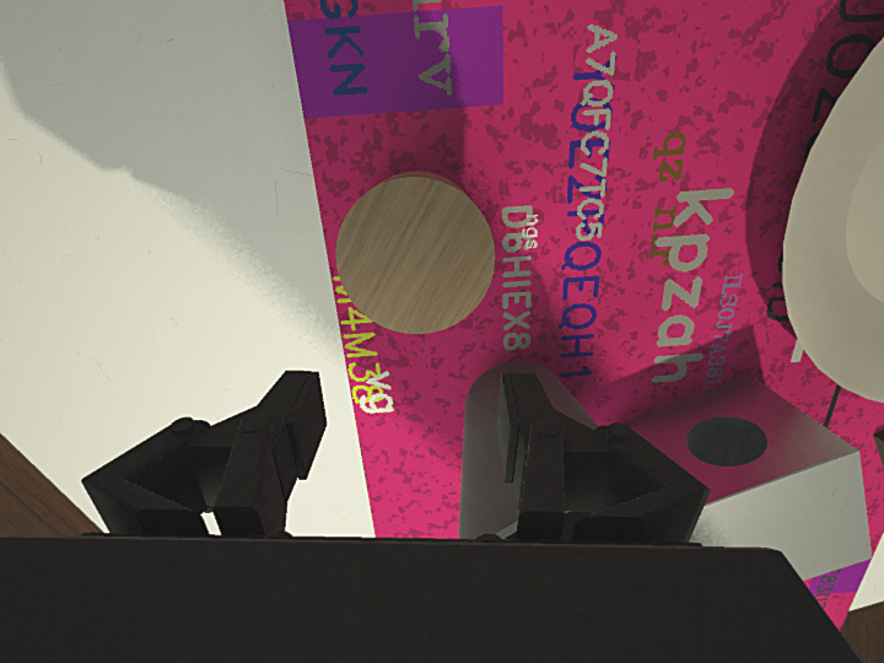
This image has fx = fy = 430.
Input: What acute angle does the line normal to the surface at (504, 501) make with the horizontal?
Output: 6°
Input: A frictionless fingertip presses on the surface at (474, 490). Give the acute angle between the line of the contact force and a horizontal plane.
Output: 6°
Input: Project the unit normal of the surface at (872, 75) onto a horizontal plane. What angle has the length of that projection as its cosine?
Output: 62°
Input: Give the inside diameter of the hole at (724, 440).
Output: 31 mm
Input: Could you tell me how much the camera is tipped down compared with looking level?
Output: 67°
